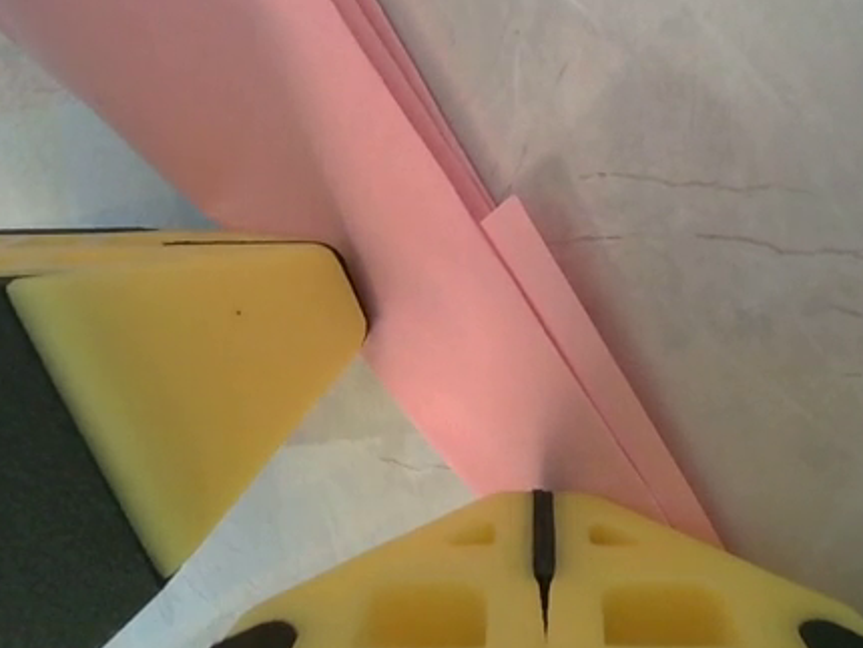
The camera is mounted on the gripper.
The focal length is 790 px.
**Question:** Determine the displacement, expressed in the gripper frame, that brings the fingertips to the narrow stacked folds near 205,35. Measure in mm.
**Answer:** 51 millimetres to the left, then 48 millimetres up, then 50 millimetres forward

